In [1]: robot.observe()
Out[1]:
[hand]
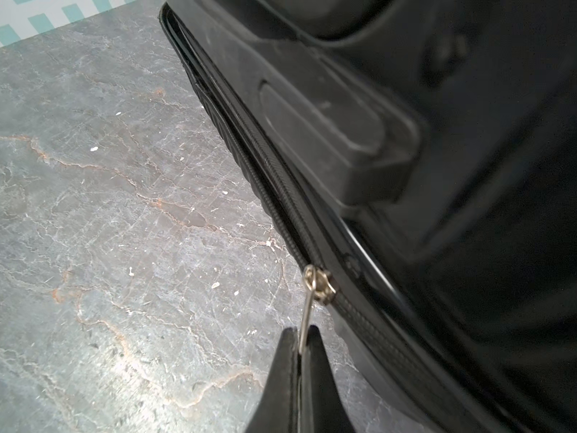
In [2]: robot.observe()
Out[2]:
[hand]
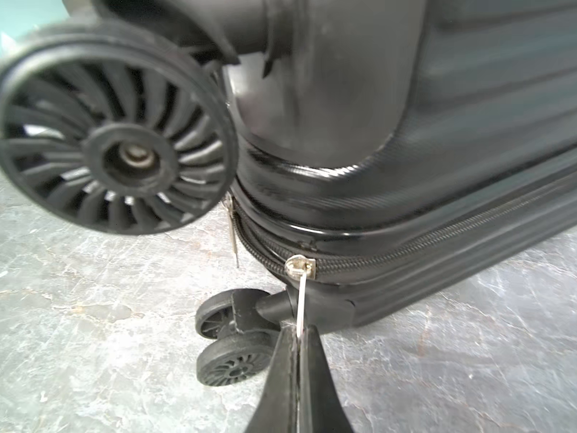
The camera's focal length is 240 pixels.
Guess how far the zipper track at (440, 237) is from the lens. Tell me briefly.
11.6 centimetres from the camera.
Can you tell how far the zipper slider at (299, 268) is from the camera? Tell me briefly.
10.7 centimetres.
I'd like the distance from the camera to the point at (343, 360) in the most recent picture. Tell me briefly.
18.8 centimetres from the camera.
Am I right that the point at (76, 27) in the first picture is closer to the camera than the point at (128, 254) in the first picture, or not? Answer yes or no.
no
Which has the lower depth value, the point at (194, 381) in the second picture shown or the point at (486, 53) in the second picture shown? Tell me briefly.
Pretty sure it's the point at (486, 53) in the second picture shown.
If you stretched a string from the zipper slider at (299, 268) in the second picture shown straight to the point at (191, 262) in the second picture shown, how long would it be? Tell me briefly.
It comes to 19.5 centimetres.
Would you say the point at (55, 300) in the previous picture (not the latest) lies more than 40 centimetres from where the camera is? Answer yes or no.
no
